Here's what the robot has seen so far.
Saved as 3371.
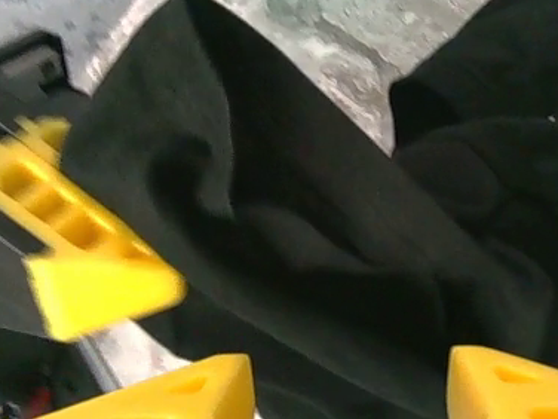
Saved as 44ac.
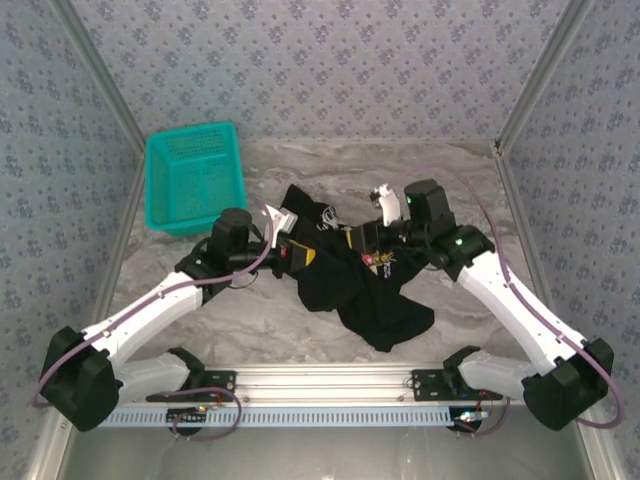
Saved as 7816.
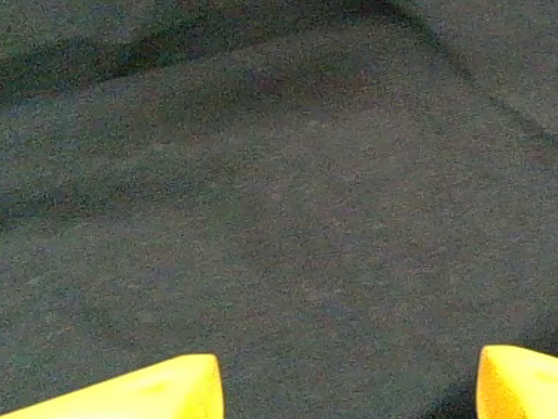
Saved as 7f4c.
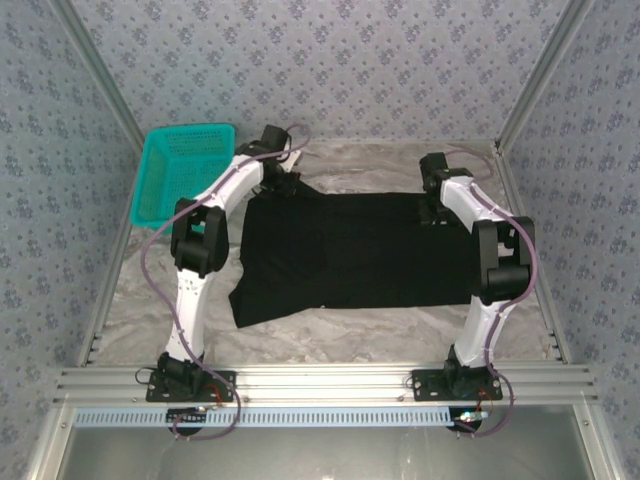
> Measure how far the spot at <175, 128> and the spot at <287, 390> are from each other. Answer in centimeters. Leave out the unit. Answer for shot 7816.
7.6
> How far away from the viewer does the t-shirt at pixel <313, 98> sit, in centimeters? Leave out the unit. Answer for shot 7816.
14.2
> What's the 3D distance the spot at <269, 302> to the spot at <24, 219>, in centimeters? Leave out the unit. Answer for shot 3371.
6.8
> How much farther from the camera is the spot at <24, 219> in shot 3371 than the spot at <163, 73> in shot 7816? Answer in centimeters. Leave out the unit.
2.7
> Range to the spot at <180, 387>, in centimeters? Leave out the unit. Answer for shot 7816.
8.2
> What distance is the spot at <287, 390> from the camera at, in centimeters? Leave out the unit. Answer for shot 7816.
16.1
